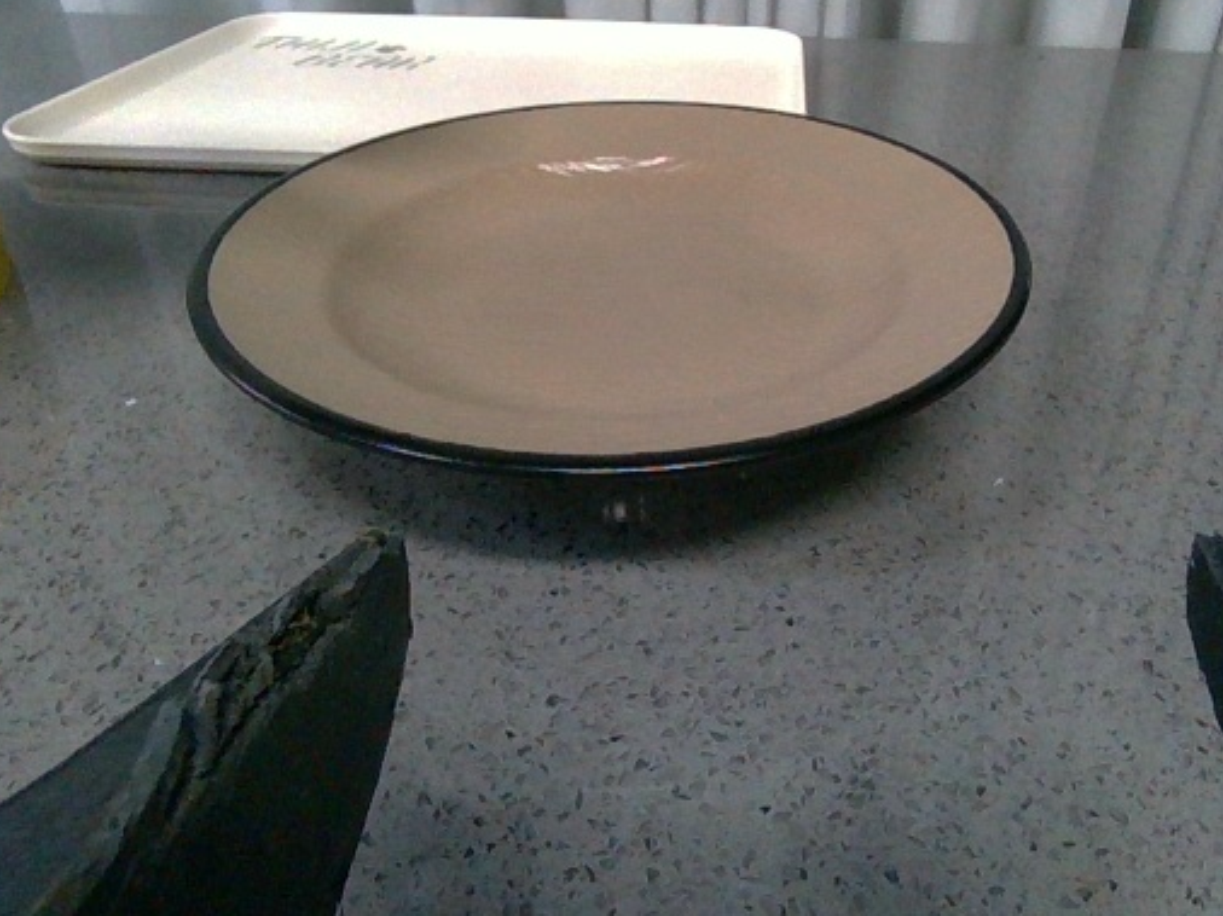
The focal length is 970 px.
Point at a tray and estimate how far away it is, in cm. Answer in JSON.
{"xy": [271, 93], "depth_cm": 53.9}
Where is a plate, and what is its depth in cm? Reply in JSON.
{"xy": [593, 286], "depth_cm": 30.9}
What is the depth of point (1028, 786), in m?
0.18
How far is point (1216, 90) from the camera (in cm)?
57.7
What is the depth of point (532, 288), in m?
0.31
